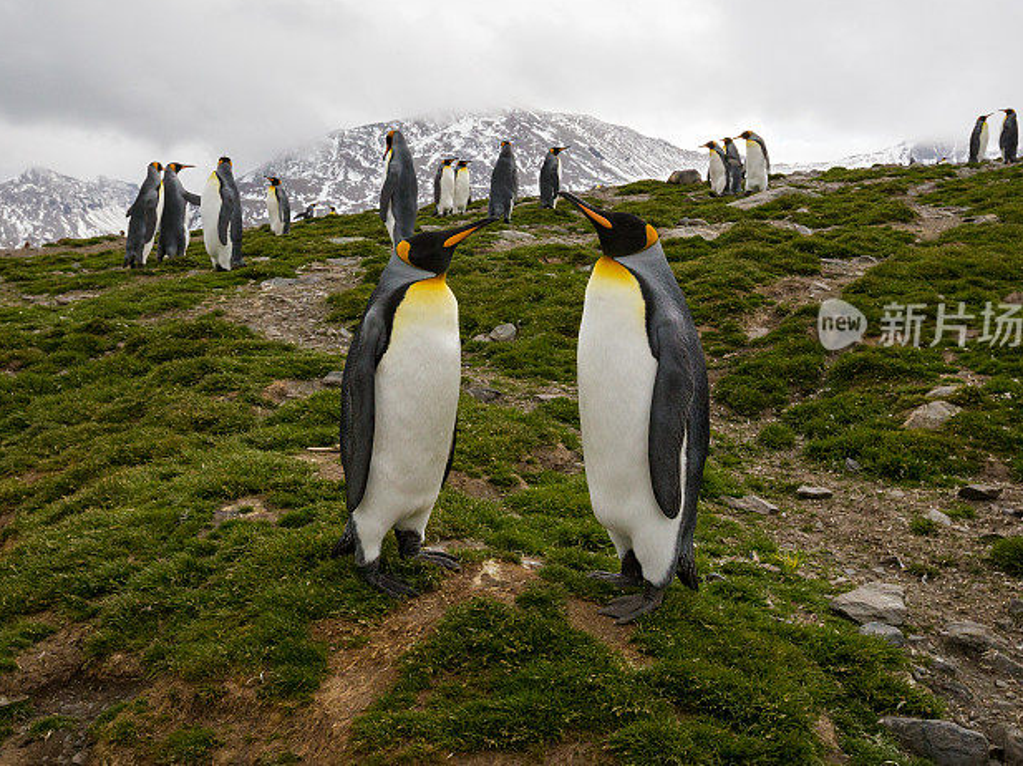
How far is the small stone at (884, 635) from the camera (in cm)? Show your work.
Endpoints: (860, 626), (904, 640)
Real span: about 33.7 cm
Span in the image = sqrt((904 - 860)^2 + (640 - 626)^2) = 46 px
Focal length: about 720 px
Depth = focal length * real span / span in the image = 720 * 33.7 / 46 = 527.5 cm
